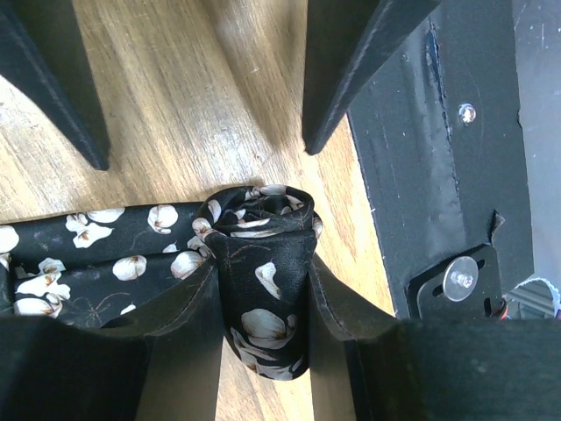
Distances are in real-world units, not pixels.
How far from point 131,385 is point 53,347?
0.069ft

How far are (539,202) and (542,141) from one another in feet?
0.138

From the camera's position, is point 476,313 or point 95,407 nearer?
point 95,407

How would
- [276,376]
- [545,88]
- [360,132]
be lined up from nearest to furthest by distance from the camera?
[276,376] → [360,132] → [545,88]

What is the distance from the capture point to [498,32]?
19.8cm

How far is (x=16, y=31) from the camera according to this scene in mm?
70

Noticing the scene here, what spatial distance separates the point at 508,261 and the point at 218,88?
0.736 feet

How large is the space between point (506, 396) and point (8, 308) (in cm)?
14.3

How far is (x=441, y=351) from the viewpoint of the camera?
0.031 meters

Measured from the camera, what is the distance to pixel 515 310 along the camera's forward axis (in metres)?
0.252

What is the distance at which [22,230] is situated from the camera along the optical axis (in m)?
0.122

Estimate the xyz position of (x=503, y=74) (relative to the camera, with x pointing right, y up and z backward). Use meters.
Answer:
(0.134, 0.085, -0.205)

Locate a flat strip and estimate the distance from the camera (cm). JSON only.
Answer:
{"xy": [88, 254], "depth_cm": 13.1}

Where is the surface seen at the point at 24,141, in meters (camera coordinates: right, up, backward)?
(-0.093, 0.026, -0.122)

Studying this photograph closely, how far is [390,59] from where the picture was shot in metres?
0.176

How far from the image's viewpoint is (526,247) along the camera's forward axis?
0.243 metres

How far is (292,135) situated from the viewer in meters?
0.162

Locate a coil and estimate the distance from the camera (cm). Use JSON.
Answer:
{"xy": [261, 230], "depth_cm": 11.2}

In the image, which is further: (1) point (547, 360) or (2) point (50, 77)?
(2) point (50, 77)
